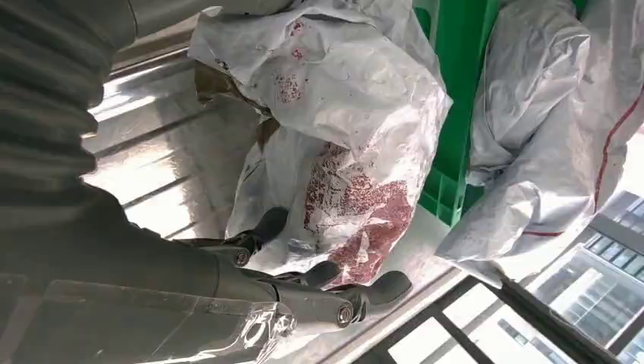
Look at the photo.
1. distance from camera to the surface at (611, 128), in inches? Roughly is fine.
From the lens, the surface at (611, 128) is about 11 in away.
